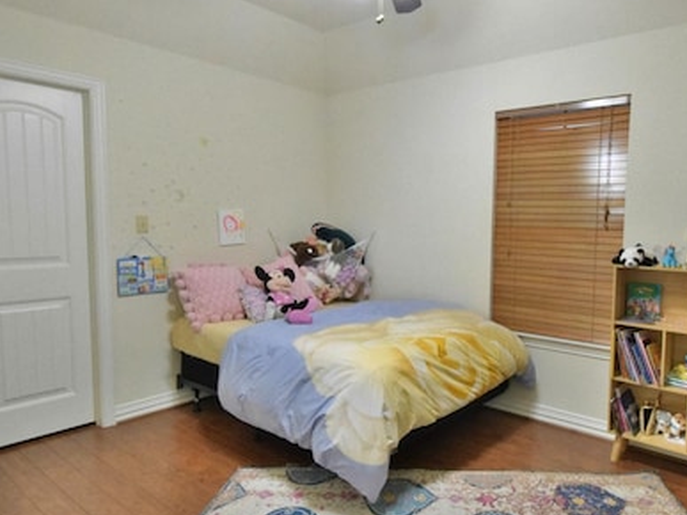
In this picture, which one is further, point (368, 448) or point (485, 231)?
point (485, 231)

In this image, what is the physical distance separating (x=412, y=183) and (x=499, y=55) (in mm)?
1091

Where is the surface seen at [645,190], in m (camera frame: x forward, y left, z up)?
(2.48, -1.70, 0.38)

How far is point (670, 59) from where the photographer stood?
7.75ft

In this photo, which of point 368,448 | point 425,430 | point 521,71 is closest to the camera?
point 368,448

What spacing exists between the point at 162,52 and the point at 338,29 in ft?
3.92

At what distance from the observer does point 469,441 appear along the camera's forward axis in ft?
9.16

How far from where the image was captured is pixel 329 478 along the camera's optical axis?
2443 mm

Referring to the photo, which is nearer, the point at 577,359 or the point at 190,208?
the point at 577,359

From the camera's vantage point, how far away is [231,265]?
12.4 feet

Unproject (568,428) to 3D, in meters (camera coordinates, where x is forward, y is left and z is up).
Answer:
(2.85, -1.43, -1.08)

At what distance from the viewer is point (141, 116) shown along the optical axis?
335cm

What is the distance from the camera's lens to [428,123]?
3.55 meters

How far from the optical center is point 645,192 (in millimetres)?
2487

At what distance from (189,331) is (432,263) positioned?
1.72 meters

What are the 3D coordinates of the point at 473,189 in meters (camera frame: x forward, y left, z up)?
(3.29, -0.92, 0.48)

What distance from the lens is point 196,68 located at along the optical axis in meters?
3.55

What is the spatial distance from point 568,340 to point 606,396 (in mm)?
401

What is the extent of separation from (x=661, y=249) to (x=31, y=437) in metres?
3.74

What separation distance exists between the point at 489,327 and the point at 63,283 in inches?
101

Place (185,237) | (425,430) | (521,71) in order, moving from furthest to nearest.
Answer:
1. (185,237)
2. (521,71)
3. (425,430)

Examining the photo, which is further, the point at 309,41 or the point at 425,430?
the point at 309,41

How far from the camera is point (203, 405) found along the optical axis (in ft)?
11.8
